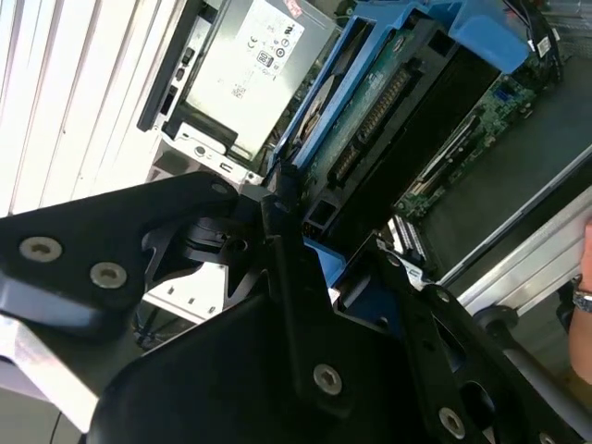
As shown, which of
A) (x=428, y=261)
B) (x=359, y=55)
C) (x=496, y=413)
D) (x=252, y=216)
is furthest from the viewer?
(x=428, y=261)

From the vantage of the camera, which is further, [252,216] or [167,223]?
[252,216]

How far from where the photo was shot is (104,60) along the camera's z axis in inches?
17.68

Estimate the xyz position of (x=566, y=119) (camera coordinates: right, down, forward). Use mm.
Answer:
(268, -98, 356)

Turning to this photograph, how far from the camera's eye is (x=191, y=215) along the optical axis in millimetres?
101

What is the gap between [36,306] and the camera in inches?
2.53

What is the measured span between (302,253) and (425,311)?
0.125 ft

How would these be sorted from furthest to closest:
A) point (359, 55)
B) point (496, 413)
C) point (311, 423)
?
1. point (359, 55)
2. point (496, 413)
3. point (311, 423)

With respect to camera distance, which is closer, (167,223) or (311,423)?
(311,423)

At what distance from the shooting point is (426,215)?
515mm

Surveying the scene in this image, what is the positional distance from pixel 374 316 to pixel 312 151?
0.07 metres

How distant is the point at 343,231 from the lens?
5.21 inches

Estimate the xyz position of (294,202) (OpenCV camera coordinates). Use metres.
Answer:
(0.000, -0.006, 0.131)

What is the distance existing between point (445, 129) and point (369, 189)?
0.03 metres

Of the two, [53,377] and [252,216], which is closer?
[53,377]

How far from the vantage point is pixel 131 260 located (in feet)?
0.25

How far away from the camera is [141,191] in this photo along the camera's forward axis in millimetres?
96

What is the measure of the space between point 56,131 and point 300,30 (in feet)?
1.32

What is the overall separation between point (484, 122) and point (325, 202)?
40.4cm

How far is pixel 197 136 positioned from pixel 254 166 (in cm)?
5.7

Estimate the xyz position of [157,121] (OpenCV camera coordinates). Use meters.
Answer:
(-0.118, -0.084, 0.314)

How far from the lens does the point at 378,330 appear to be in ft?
0.31

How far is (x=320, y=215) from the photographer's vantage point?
0.430 ft
